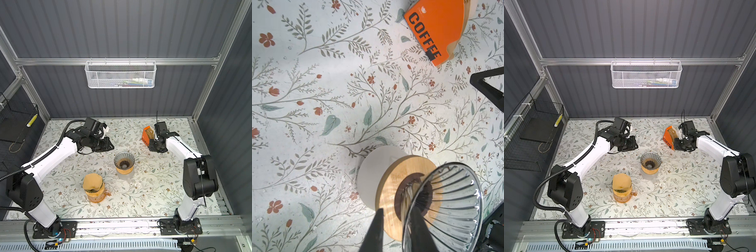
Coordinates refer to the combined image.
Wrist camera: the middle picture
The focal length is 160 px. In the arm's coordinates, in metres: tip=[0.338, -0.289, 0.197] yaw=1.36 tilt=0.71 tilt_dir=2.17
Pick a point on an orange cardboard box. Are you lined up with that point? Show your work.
Orange cardboard box: at (439, 22)
Where the gripper would land, going straight down: (334, 162)
Offset right in the picture ≈ 0.151 m
Offset up in the picture ≈ 0.216 m
Picture right, in the arm's axes = (cos(yaw), sin(yaw)) = (cos(1.36), sin(1.36)) = (0.209, 0.978)
Picture up, in the arm's axes = (-sin(yaw), cos(yaw)) = (-0.978, 0.209)
Move = offset right × picture right + offset up × picture up = 0.151 × (0.209, 0.978) + 0.216 × (-0.978, 0.209) = (-0.180, 0.193) m
Goal = tip + move = (0.338, -0.289) + (-0.180, 0.193) = (0.158, -0.096) m
Length of the move = √((-0.180)² + 0.193²) = 0.264 m
Lined up (within 0.02 m)? 0.264 ≥ 0.02, so no
